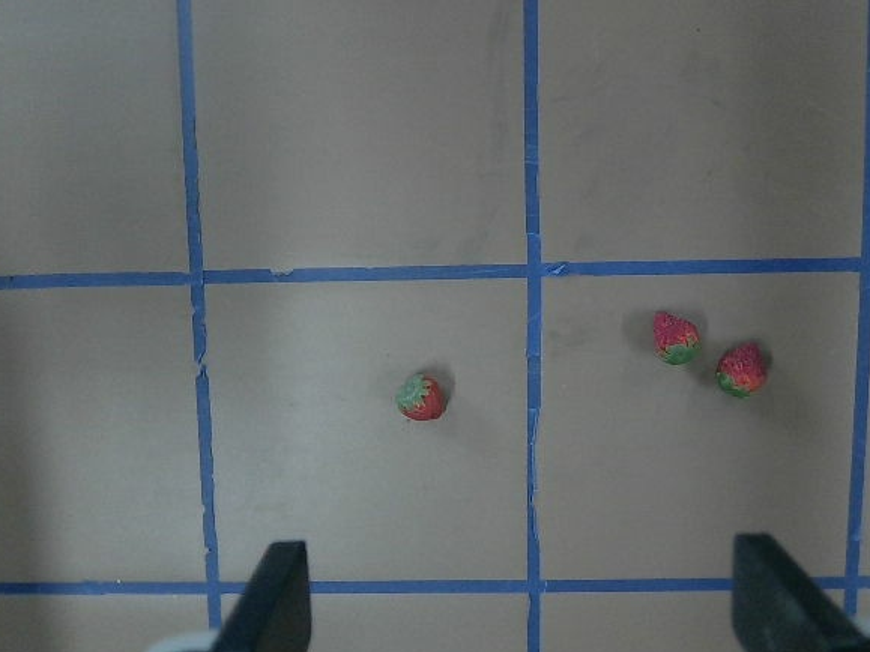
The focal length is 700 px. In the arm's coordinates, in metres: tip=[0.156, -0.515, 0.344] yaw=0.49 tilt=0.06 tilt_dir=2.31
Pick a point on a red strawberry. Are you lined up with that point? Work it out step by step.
Red strawberry: pixel (740, 374)
Going straight down, the gripper lands at: (493, 361)
Error right in the picture ≈ 0.166 m
Error up in the picture ≈ -0.008 m
Picture right, in the arm's axes = (cos(yaw), sin(yaw)) = (cos(0.49), sin(0.49)) = (0.882, 0.471)
Picture up, in the arm's axes = (-sin(yaw), cos(yaw)) = (-0.471, 0.882)
Move = error right * picture right + error up * picture up = 0.166 * (0.882, 0.471) + (-0.008) * (-0.471, 0.882) = (0.150, 0.071) m
Target = tip + move = (0.156, -0.515) + (0.150, 0.071) = (0.306, -0.444) m
Distance to move = sqrt(0.150^2 + 0.071^2) = 0.166 m
Lined up (within 0.02 m)? 0.166 >= 0.02, so no
